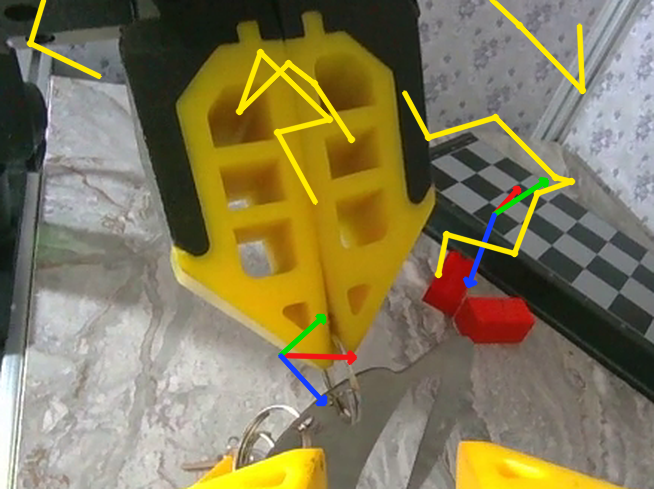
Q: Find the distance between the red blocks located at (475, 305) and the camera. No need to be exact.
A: 50 cm
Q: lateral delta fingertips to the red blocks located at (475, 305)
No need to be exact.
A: Right by 8 cm
